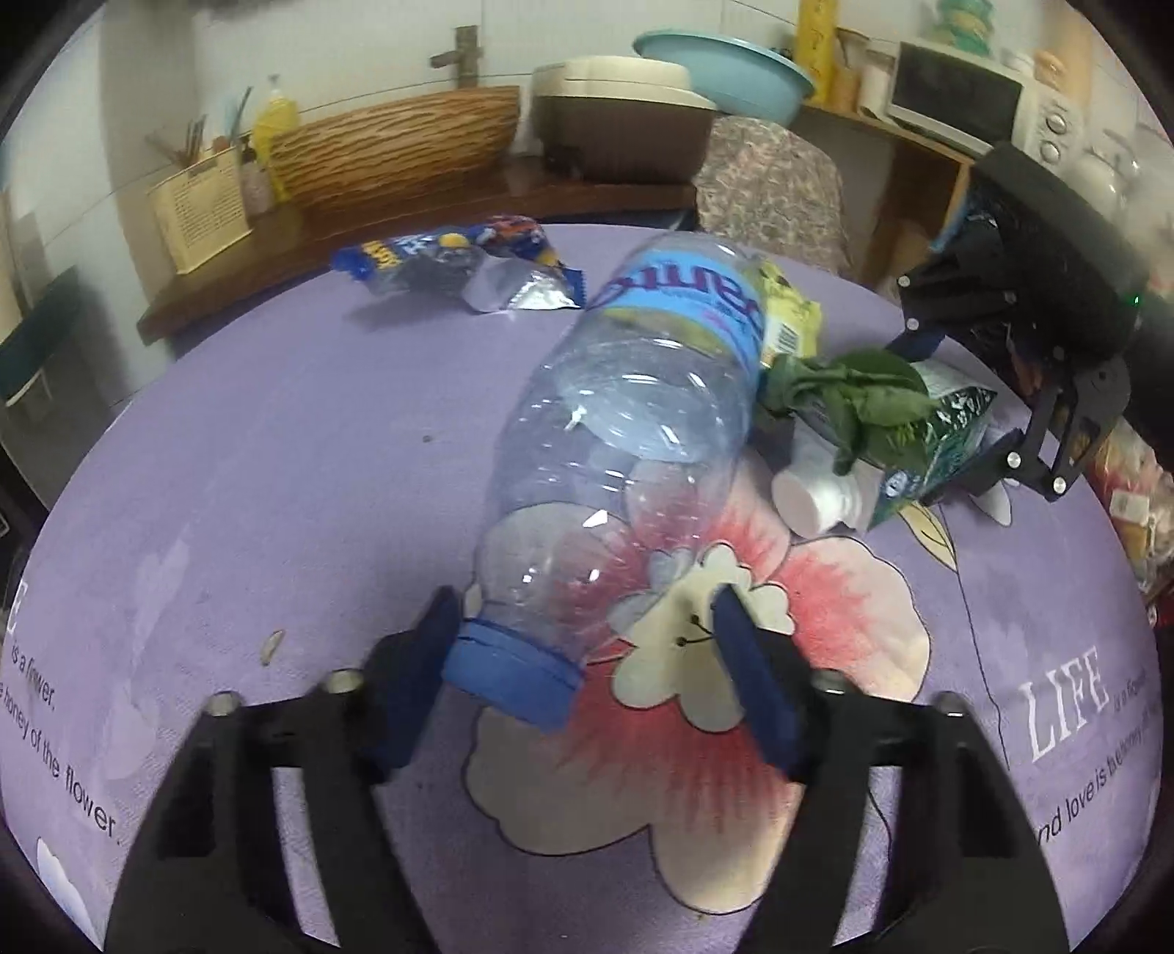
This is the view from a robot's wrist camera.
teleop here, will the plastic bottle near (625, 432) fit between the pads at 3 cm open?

Nope.

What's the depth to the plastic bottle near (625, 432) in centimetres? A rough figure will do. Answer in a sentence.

The distance from the camera to the plastic bottle near (625, 432) is 10 cm.

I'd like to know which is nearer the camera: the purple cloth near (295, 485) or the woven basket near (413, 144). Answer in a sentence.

For the purple cloth near (295, 485) versus the woven basket near (413, 144), closer to the camera is the purple cloth.

